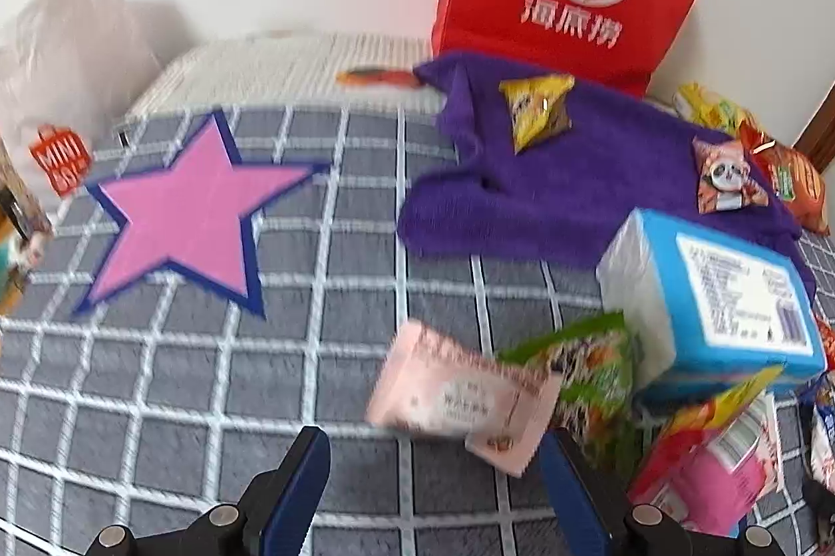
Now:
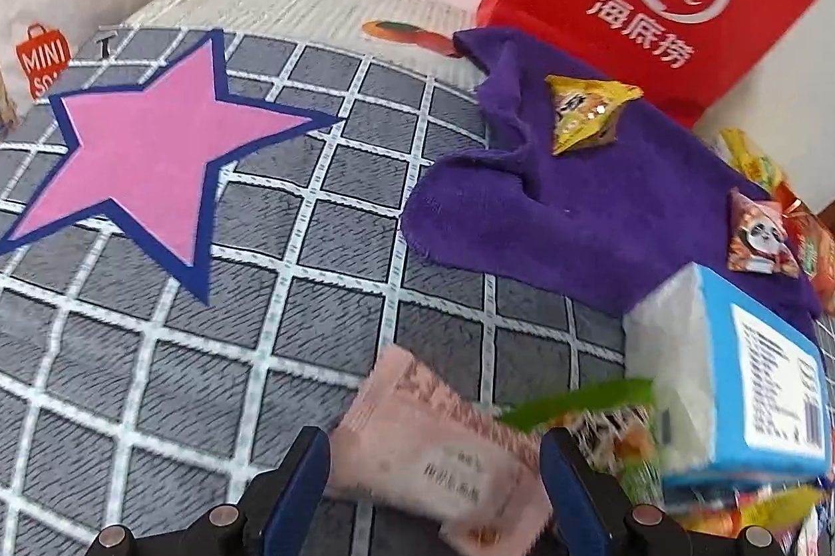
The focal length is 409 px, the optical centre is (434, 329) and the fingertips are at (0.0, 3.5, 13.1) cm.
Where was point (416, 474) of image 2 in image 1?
[438, 406]
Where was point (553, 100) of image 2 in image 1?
[508, 105]
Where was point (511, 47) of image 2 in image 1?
[460, 70]
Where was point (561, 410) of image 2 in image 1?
[545, 344]
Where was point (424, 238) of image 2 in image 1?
[417, 241]
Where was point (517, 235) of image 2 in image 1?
[490, 224]
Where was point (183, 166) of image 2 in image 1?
[221, 222]
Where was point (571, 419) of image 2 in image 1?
[553, 349]
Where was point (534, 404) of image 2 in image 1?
[525, 344]
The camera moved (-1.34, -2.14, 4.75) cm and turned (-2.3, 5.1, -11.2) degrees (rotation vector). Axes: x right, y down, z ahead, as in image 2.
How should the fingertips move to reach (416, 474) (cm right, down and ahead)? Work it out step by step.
Match in image 1: (438, 406)
Lens distortion: small
Corrected for the turn = (438, 406) rotated by (2.3, -5.1, 11.2) degrees = (388, 385)
Shift in y = 385 - 474 = -89 px
Pixels from centre = 385 - 329 = 56 px
Depth = (focal length * move down - pixels from centre * move ahead) / shift = (409 * (-2.14) - 56 * 4.75) / (-89) = (-875.26 - 266) / (-89) = -1141.26 / (-89) = 12.8 cm
Right of the camera: about -0.6 cm
Down from the camera: about 4.8 cm
From the fingertips = (right, down, depth) - fingertips = (-0.6, 4.8, 12.8) - (0.0, 3.5, 13.1) = (-0.6, 1.3, -0.3) cm
Would the fingertips close on that exact spot? maybe
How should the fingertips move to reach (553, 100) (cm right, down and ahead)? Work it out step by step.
Match in image 1: (508, 105)
Lens distortion: noticeable, but triangulation still works here
Corrected for the turn = (508, 105) rotated by (2.3, -5.1, 11.2) degrees = (516, 103)
Shift in x = 516 - 553 = -37 px
Pixels from centre = 516 - 434 = 82 px
Depth = (focal length * move right - pixels from centre * move ahead) / shift = (409 * (-1.34) - 82 * 4.75) / (-37) = (-548.06 - 389.5) / (-37) = -937.56 / (-37) = 25.3 cm
Right of the camera: about 8.7 cm
Down from the camera: about -16.5 cm
From the fingertips = (right, down, depth) - fingertips = (8.7, -16.5, 25.3) - (0.0, 3.5, 13.1) = (8.7, -20.0, 12.2) cm
Would the fingertips close on that exact spot? no
